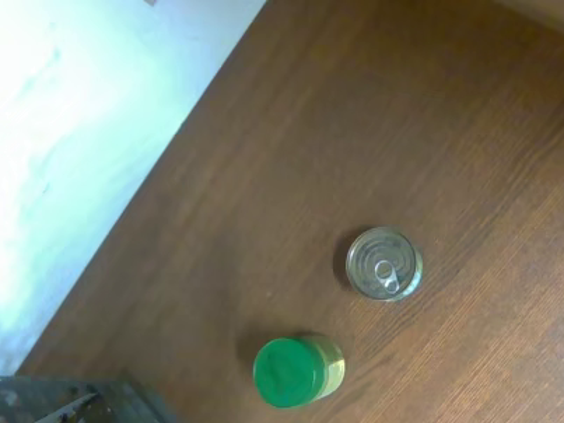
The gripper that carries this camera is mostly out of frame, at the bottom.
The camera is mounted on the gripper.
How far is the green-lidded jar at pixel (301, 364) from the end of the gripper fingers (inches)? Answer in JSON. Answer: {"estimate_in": 13.3}
